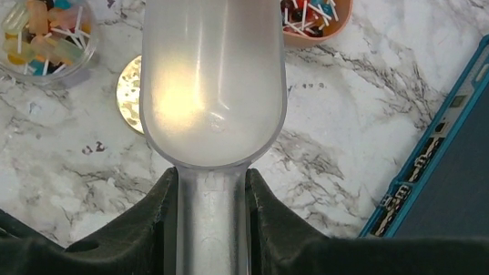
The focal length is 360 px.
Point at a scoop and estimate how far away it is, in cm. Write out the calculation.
Location: (214, 77)
Edges: (147, 137), (276, 137)
Size in pixels = 276 - 147 = 129 px
Real size ≈ 4.9 cm
Depth = focal length * real size / size in pixels = 360 * 4.9 / 129 = 13.7 cm
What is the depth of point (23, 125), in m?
0.32
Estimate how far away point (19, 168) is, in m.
0.32
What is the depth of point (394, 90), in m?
0.40
